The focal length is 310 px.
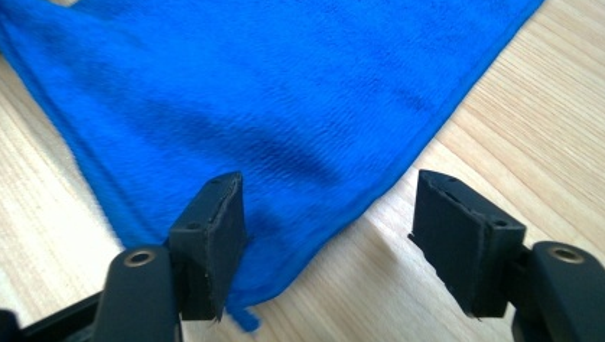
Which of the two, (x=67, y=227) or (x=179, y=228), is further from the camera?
(x=67, y=227)

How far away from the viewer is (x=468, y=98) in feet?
0.493

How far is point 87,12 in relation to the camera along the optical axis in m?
0.145

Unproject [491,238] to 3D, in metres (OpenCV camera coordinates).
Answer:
(0.040, 0.014, 0.065)

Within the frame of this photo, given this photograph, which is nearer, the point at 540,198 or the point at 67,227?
the point at 67,227

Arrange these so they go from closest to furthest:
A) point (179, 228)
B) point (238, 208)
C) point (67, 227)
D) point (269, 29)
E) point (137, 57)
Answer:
point (179, 228) < point (238, 208) < point (67, 227) < point (137, 57) < point (269, 29)

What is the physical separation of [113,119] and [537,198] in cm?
17.3

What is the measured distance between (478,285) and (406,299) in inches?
1.75

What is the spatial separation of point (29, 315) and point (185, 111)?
8.0cm

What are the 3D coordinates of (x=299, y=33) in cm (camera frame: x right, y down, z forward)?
(-0.1, -6.7, 15.2)

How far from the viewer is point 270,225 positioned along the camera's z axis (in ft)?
0.357

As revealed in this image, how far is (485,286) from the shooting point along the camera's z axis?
6.9 centimetres

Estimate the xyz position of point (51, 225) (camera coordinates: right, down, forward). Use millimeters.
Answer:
(-88, 19, 108)

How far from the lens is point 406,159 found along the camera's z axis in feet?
0.431

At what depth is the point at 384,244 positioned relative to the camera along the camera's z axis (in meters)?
0.116

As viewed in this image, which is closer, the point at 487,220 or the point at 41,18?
the point at 487,220

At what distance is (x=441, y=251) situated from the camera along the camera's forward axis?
0.271 ft

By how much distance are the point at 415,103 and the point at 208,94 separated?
0.092 m

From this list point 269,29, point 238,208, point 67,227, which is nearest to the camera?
point 238,208

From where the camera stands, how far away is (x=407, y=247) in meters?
0.117

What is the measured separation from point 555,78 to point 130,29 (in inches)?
8.31

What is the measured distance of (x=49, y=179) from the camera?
11.5cm

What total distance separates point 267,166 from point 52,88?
0.288ft
